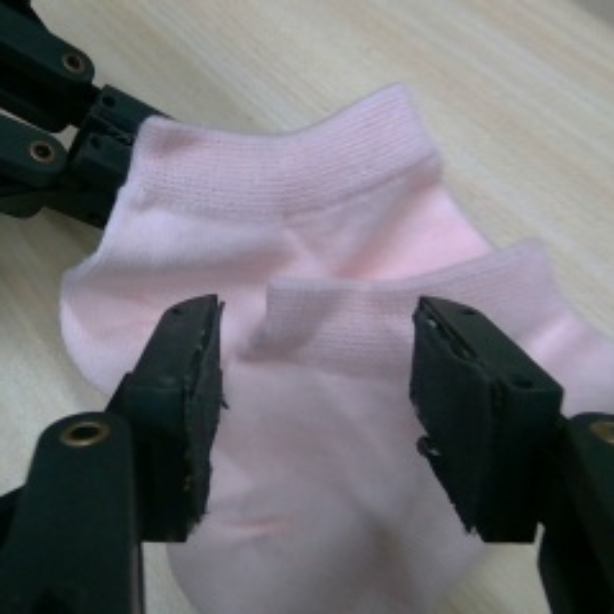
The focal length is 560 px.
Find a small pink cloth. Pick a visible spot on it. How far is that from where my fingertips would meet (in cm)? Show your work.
Where the fingertips would meet: pixel (314, 339), depth ≈ 11.2 cm
Small pink cloth: pixel (303, 223), depth ≈ 10.7 cm
Forward = object depth - fingertip depth = 10.7 - 11.2 = -0.5 cm
Right of the fingertips ≈ -0.3 cm
Down from the fingertips ≈ -2.2 cm
Distance = √(forward² + right² + down²) = √((-0.5)² + (-0.3)² + (-2.2)²) = 2.3 cm
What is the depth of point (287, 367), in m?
0.107
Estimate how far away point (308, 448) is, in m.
0.107
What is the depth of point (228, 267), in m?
0.109
